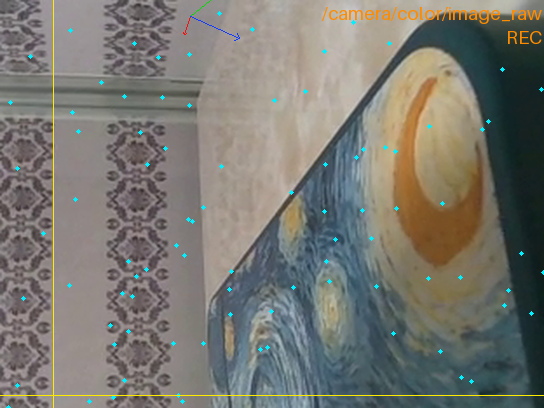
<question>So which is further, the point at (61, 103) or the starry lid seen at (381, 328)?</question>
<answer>The point at (61, 103).</answer>
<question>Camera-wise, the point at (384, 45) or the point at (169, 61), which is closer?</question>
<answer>The point at (384, 45).</answer>
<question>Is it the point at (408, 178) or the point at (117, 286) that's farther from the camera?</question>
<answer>The point at (117, 286).</answer>
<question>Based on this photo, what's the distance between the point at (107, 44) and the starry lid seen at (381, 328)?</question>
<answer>0.701 metres.</answer>
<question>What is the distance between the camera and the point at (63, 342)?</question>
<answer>0.737 metres.</answer>
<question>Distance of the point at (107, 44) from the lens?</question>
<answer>0.738 metres.</answer>
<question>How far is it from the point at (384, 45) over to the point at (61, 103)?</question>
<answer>0.606 metres.</answer>
